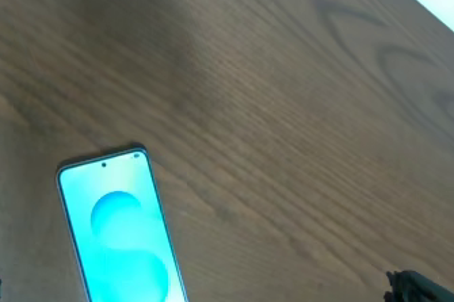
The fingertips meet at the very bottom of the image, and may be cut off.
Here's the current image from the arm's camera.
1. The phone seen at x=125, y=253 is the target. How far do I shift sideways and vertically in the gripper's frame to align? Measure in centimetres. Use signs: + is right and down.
[-4.7, 14.0]
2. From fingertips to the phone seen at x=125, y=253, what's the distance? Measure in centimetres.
23.1
